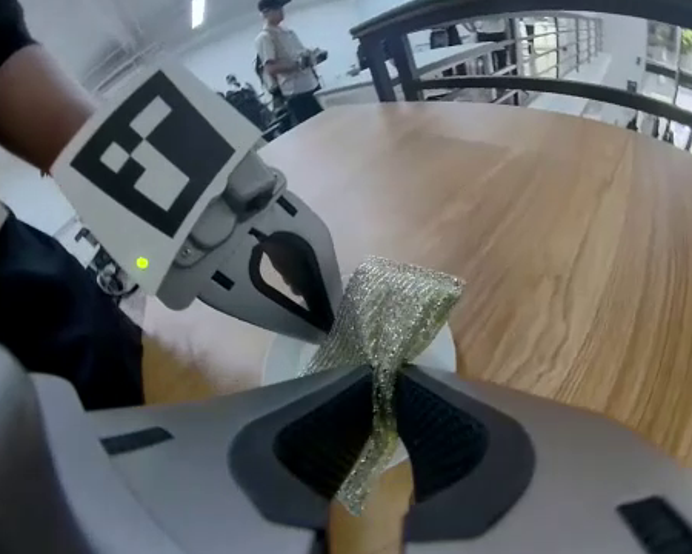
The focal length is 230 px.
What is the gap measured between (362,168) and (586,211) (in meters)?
0.332

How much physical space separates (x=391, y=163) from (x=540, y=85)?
1.488 feet

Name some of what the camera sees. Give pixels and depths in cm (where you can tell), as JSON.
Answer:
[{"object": "cloth", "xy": [394, 302], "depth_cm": 11.9}, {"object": "plate", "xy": [443, 351], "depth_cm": 15.2}, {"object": "curved dark railing", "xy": [634, 3]}]

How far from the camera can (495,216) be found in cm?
20.5

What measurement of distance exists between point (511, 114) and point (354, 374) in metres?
0.522

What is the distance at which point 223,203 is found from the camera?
0.387ft

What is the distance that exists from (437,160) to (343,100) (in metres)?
1.506

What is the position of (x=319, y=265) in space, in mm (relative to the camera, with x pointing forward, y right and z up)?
(178, -21, 9)

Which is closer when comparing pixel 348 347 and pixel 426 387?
pixel 426 387

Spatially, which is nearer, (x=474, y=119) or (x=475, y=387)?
(x=475, y=387)

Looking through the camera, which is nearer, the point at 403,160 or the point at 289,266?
the point at 289,266

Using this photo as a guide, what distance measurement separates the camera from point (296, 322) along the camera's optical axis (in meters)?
0.167

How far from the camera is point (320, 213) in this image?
331mm

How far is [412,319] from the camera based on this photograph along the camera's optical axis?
0.110 meters

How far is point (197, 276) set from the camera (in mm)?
125

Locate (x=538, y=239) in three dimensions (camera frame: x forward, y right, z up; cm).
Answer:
(16.9, 17.9, 3.2)

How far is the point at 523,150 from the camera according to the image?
245mm

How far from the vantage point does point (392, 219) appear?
0.264 metres
